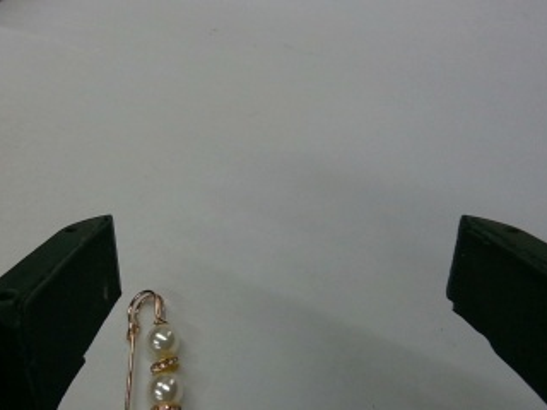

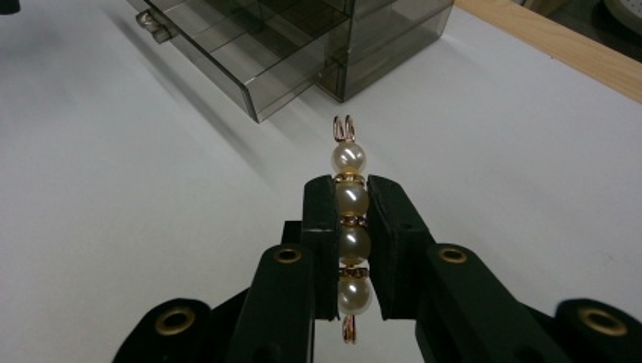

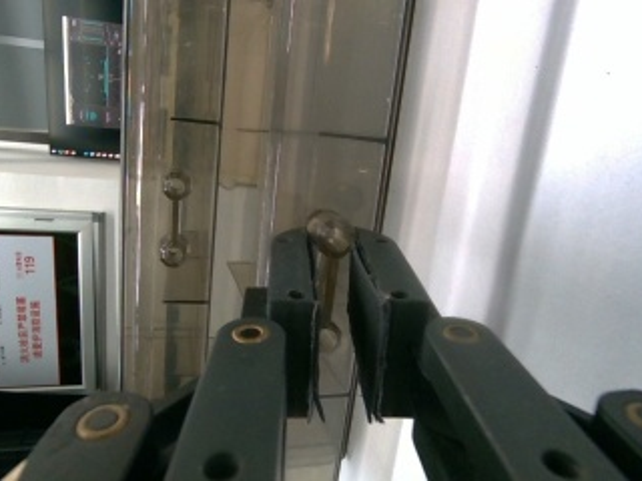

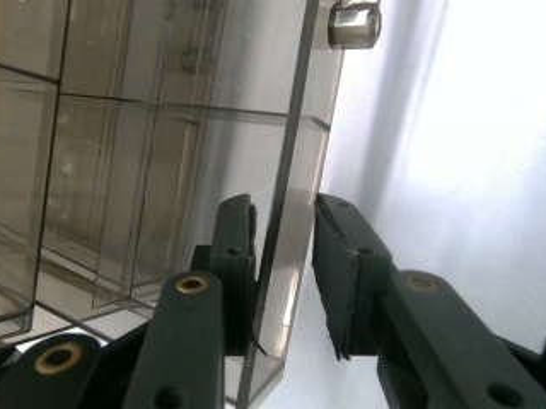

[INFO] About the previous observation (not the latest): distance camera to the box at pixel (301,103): 6.4in
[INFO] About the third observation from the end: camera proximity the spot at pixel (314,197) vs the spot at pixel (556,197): the spot at pixel (314,197)
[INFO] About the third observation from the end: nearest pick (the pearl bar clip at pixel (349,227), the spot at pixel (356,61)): the pearl bar clip at pixel (349,227)
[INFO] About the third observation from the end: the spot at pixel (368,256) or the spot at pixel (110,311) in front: the spot at pixel (368,256)
